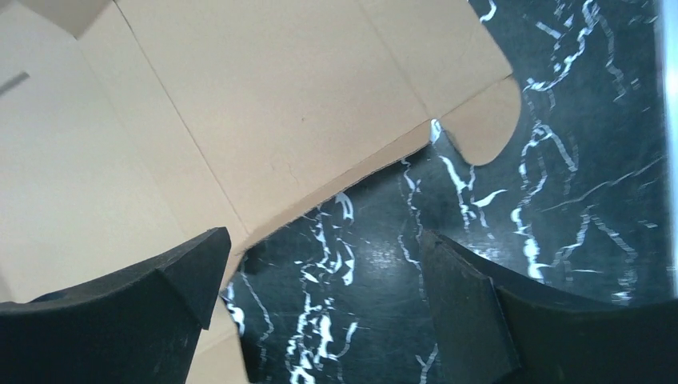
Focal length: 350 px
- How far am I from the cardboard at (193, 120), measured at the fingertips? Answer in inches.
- The gap from the gripper tips to the cardboard at (193, 120) is around 8.6 inches.
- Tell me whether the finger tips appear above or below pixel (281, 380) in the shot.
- The finger tips appear above pixel (281, 380) in the shot.
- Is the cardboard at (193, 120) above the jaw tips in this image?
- Yes.
